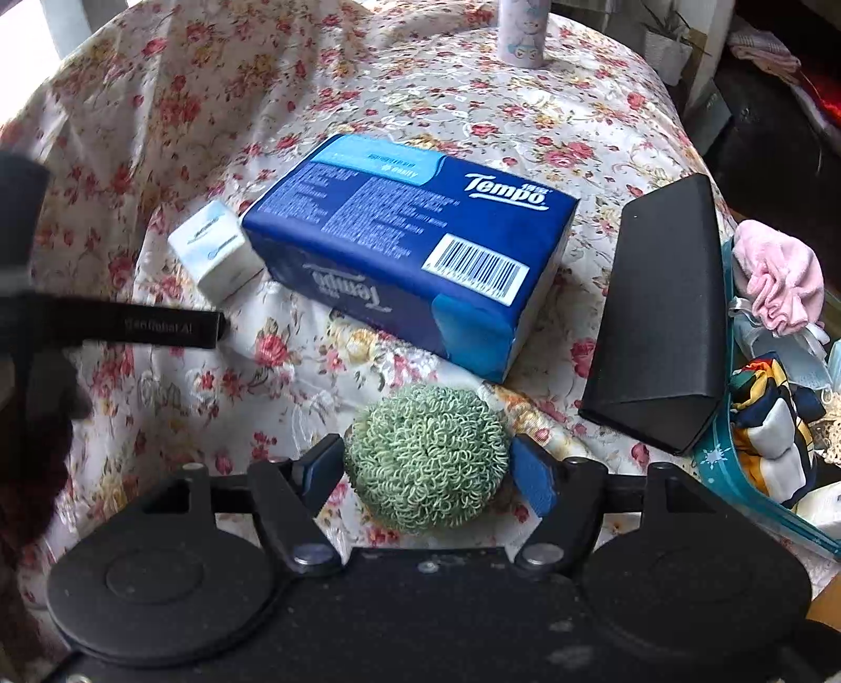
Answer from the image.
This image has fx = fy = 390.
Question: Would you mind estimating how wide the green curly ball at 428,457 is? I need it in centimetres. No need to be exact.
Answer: around 5 cm

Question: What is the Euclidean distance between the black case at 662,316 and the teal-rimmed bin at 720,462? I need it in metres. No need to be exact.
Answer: around 0.08 m

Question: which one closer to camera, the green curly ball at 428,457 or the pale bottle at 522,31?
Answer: the green curly ball

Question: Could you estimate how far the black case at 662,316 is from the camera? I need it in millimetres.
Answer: around 159 mm

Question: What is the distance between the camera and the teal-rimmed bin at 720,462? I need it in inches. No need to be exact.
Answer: around 6 in

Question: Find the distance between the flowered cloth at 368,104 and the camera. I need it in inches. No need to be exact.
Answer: around 13 in

